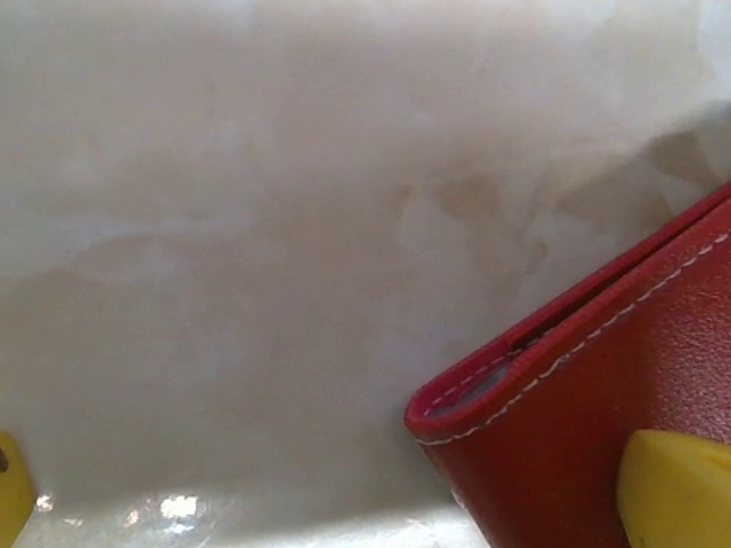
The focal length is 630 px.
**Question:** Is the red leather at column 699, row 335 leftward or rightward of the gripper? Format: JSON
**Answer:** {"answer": "right"}

